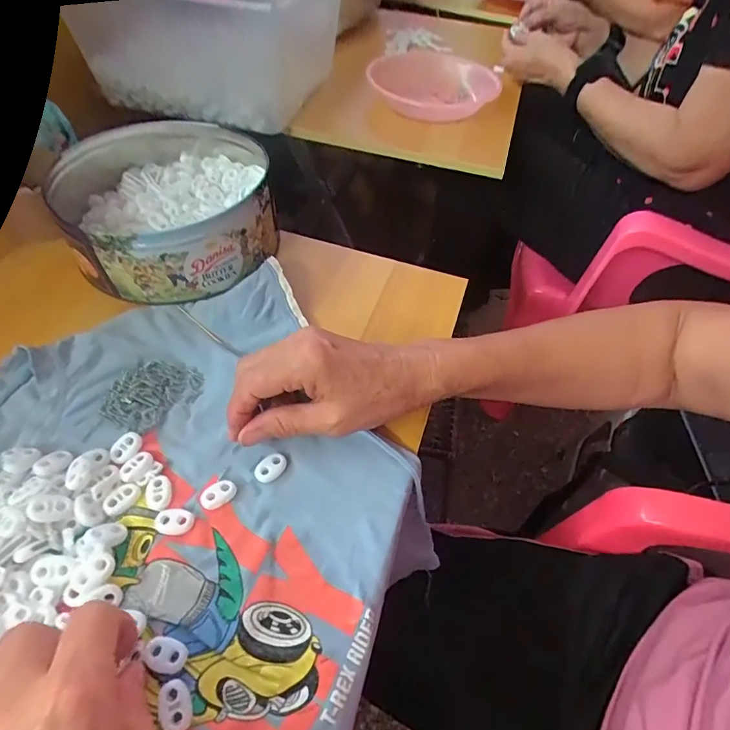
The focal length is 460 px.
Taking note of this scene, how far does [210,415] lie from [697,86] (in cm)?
62.0

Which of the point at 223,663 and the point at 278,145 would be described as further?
the point at 278,145

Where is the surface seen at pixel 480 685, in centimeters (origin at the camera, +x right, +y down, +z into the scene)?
(9.7, 26.9, 38.5)

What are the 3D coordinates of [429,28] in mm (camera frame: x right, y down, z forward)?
(142, -737, 1001)

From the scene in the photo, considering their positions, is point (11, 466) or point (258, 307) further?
point (258, 307)

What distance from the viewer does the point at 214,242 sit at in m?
0.373

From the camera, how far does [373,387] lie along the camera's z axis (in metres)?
0.287

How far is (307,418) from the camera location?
0.965ft

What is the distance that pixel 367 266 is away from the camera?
1.526 ft

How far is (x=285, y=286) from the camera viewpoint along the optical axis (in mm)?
403

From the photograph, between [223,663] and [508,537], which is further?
[508,537]

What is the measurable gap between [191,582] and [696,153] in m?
0.673

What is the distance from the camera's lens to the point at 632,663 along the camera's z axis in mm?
321

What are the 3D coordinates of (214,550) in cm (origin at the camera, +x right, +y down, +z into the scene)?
(-9.1, 11.2, 27.6)

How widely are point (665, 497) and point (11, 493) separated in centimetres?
46.5

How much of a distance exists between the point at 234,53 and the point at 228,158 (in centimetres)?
25.7

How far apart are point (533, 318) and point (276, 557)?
670 millimetres

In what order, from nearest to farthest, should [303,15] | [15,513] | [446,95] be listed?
[15,513], [303,15], [446,95]

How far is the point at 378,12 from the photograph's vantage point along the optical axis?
1.037 m

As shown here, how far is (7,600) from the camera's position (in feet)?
0.800

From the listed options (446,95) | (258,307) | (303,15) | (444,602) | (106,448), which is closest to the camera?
(106,448)

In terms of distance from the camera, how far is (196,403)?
338 mm

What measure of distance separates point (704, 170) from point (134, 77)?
0.721 meters
